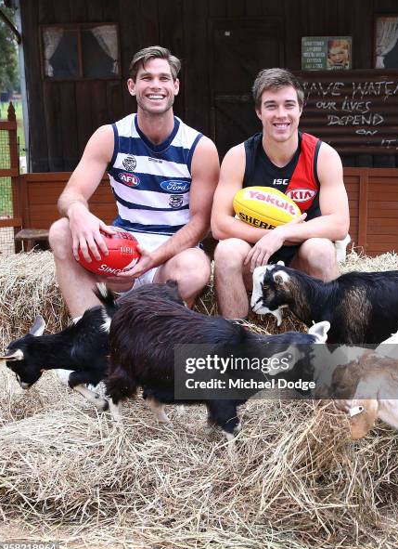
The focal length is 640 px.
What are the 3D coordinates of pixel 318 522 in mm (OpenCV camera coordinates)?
(499, 1033, 2657)

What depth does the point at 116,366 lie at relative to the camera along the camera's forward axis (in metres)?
3.31

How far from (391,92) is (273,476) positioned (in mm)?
6932

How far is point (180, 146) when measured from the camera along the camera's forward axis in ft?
14.2

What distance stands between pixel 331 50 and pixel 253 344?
260 inches

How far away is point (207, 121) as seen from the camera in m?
8.87

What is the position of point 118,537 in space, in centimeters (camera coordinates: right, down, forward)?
(-34, 111, 270)

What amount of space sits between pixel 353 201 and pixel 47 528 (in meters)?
5.88

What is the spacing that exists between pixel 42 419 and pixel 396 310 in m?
2.12

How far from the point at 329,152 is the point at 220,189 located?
2.48 ft

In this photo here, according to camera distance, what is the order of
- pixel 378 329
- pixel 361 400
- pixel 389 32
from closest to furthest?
1. pixel 361 400
2. pixel 378 329
3. pixel 389 32

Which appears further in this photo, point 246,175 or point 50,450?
point 246,175

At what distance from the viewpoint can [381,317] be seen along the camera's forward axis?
3755 mm

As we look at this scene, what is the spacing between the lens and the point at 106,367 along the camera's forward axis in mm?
3701

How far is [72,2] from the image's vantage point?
28.3ft

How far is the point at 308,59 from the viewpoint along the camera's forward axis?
27.9ft

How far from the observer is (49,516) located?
9.50 ft

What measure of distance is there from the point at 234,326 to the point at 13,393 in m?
1.71

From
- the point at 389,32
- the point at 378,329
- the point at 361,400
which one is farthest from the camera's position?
the point at 389,32

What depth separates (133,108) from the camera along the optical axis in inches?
348

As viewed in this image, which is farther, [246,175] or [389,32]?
[389,32]

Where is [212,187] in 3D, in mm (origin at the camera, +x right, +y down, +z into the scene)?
(96, -598, 4381)

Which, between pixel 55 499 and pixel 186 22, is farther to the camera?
pixel 186 22
